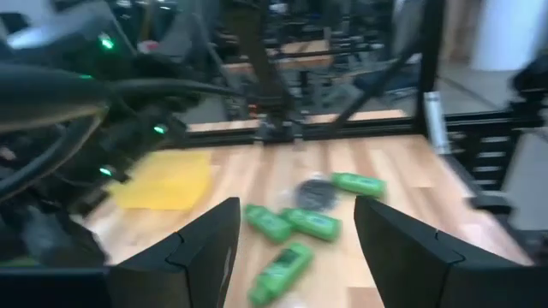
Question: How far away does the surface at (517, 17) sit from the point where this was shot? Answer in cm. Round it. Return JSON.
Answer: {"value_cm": 327}

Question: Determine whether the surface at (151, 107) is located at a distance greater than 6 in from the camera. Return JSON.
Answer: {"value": true}

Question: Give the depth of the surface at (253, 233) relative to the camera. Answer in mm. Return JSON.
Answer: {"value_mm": 460}

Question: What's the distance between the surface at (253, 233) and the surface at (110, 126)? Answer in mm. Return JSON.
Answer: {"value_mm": 289}

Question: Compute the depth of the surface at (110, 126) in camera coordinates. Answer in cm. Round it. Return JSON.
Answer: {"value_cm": 24}

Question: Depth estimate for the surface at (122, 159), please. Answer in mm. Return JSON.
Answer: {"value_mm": 252}

